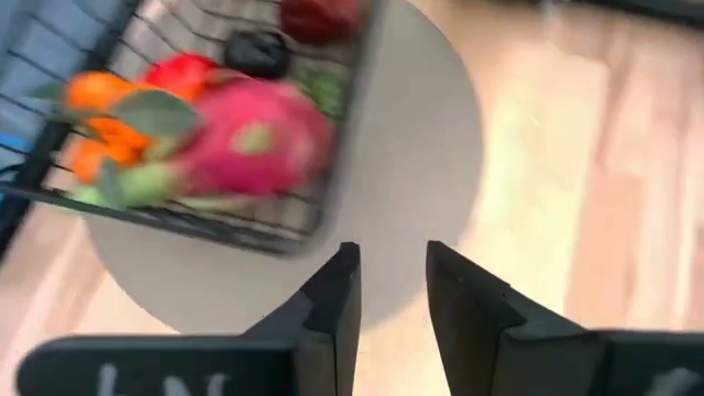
Depth reading at the spot at pixel (120,216)?
[A] 2.5 inches
[B] 4.7 inches
[C] 9.0 inches
[D] 17.0 inches
[C] 9.0 inches

What's the depth of the spot at pixel (301,127) in this frame?
[A] 10.0 inches
[B] 20.5 inches
[A] 10.0 inches

Out of the spot at pixel (110,111) and the spot at pixel (670,117), which is closer in?
[A] the spot at pixel (670,117)
[B] the spot at pixel (110,111)
[B] the spot at pixel (110,111)

I want to know how far the spot at pixel (553,35) is from the camera.
[A] 13.9 inches
[B] 22.5 inches
[C] 36.6 inches
[A] 13.9 inches

